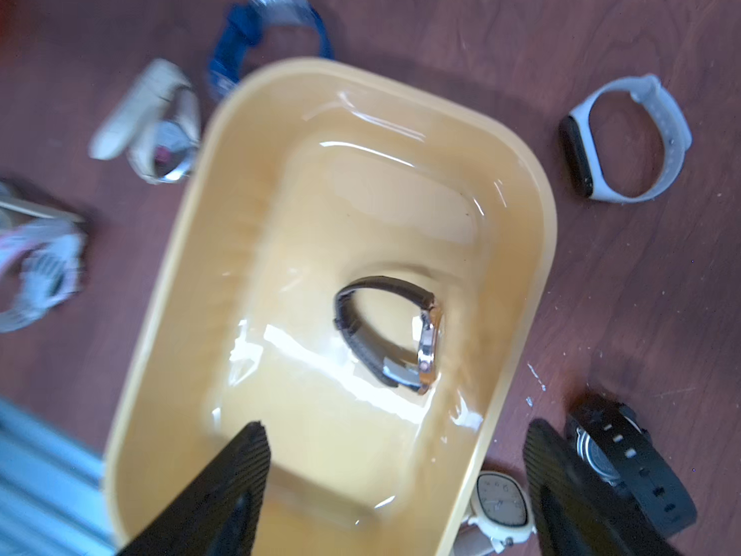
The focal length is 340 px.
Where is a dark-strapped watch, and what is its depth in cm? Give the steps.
Location: (380, 354)
Edges: (336, 327), (437, 338)
Apparent size = sqrt((437 - 336)**2 + (338 - 327)**2) = 102 px
True size ~ 5.8 cm
Distance = focal length * true size / apparent size = 340 * 5.8 / 102 = 19.3 cm
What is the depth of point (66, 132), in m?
0.22
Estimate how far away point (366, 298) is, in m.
0.21
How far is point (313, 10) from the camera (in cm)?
20.3
